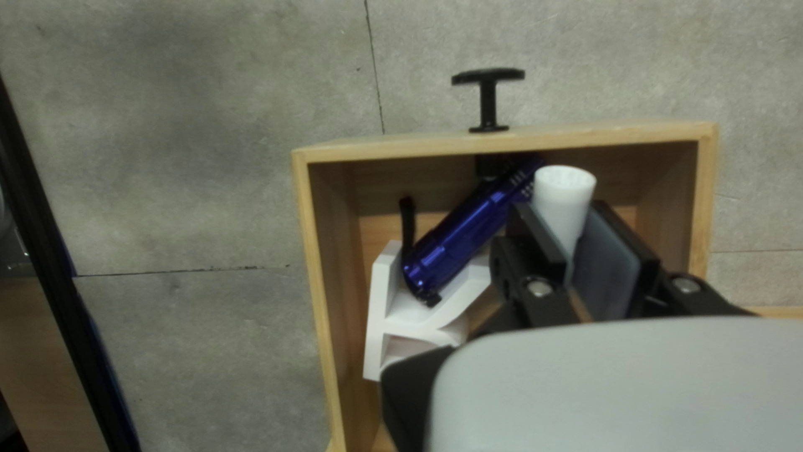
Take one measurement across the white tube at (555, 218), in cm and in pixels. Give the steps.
Real size ≈ 1.7 cm
Edges: (535, 213), (583, 226)
Apparent size = √((583 - 535)² + (226 - 213)²) = 50 px
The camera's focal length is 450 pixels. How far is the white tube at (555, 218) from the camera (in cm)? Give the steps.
Distance = focal length · real size / apparent size = 450 · 1.7 / 50 = 15.3 cm
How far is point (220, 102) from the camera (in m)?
0.338
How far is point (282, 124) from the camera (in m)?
0.335
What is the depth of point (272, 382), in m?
0.435
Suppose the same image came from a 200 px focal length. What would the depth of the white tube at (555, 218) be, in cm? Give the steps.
Distance = focal length · real size / apparent size = 200 · 1.7 / 50 = 6.8 cm
